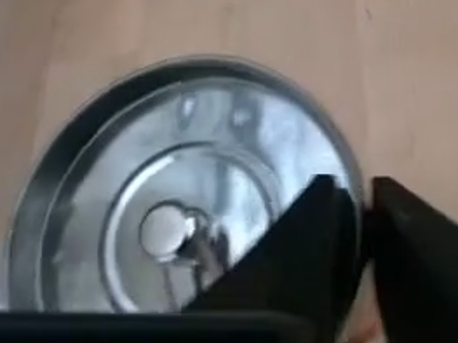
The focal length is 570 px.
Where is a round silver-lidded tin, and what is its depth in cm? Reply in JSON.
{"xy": [190, 152], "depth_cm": 12.8}
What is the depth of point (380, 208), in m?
0.091
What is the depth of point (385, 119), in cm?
18.9
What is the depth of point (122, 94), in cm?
13.3
